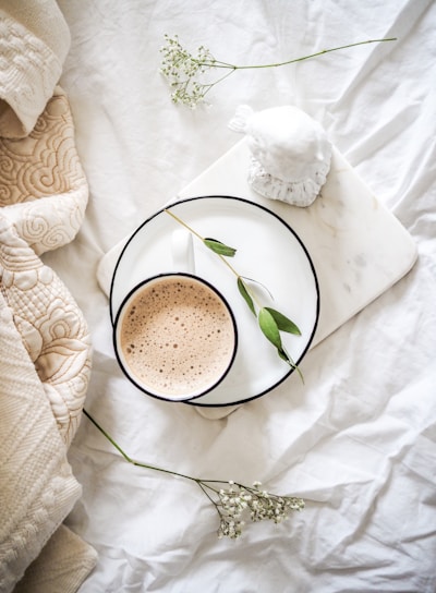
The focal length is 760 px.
The width of the marble tray is 0.198 m.
Measured across, the white plate comes to 0.163 m.
To fit around the white mug, the fingers should spread 0.093 m.
